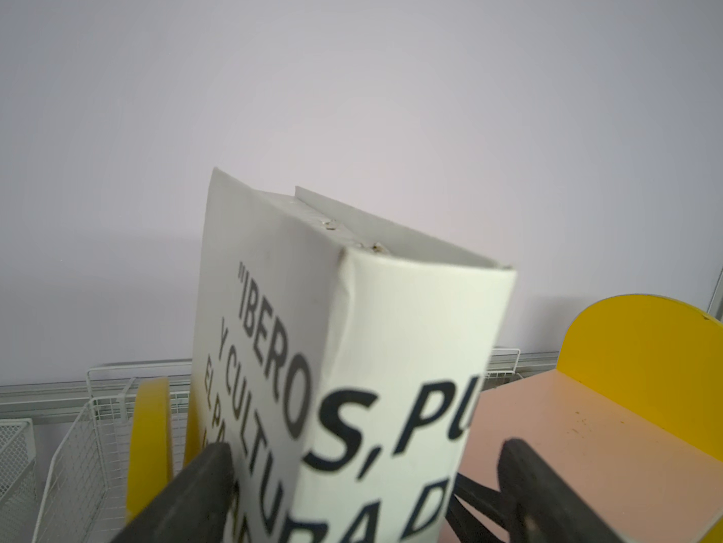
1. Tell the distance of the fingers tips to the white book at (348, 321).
Distance is 2.3 inches.
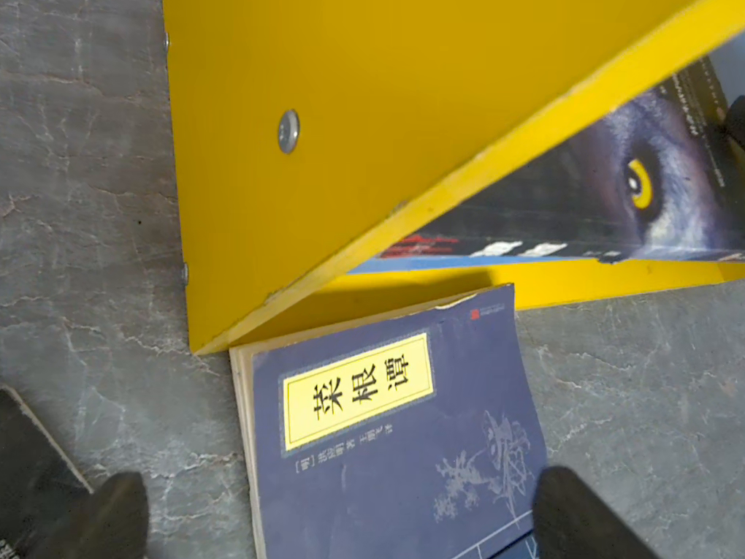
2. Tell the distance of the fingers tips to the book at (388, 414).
Distance is 6.5 inches.
